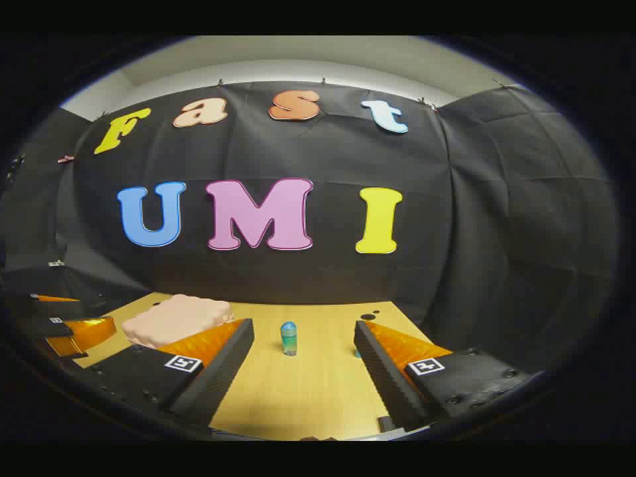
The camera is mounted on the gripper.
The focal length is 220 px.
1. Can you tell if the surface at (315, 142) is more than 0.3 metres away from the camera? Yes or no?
Yes.
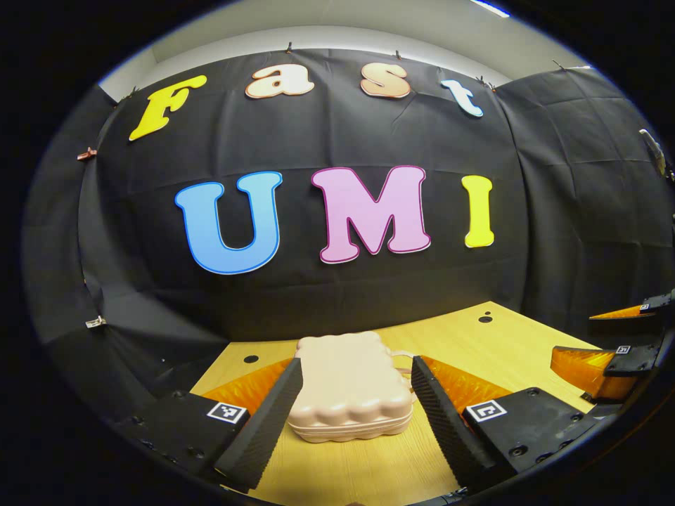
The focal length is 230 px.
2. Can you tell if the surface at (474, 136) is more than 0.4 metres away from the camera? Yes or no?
Yes.
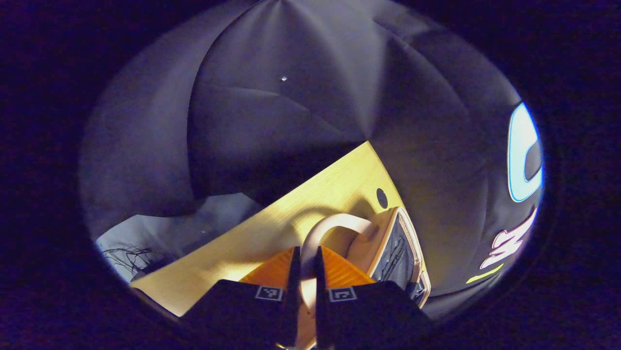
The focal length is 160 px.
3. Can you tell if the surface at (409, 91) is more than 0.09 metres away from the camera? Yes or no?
Yes.
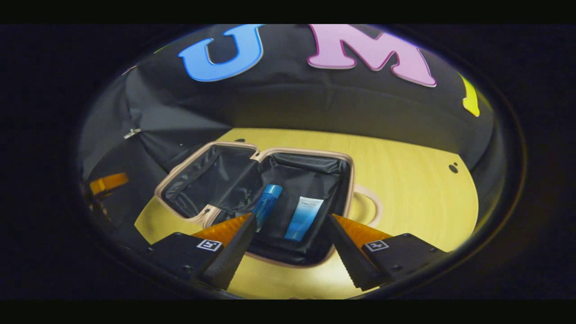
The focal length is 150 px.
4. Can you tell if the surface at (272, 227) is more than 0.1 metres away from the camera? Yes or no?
Yes.
